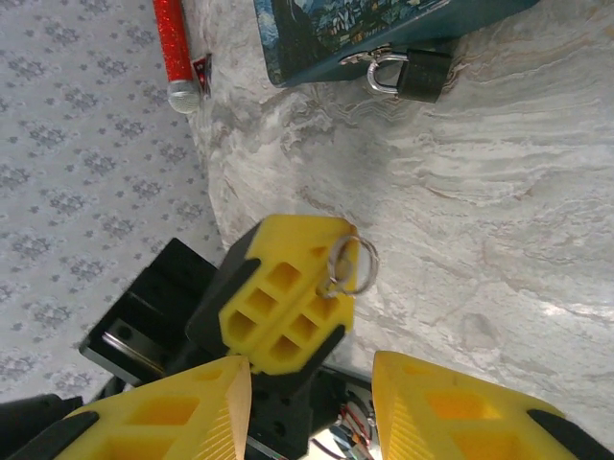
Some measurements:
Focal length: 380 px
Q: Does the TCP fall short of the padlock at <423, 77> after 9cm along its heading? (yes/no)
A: Yes
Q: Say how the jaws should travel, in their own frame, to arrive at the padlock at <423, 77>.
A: Right by 7.3cm; up by 5.6cm; forward by 19.2cm
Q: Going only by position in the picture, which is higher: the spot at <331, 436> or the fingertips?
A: The fingertips
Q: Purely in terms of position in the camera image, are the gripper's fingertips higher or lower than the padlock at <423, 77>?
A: Lower
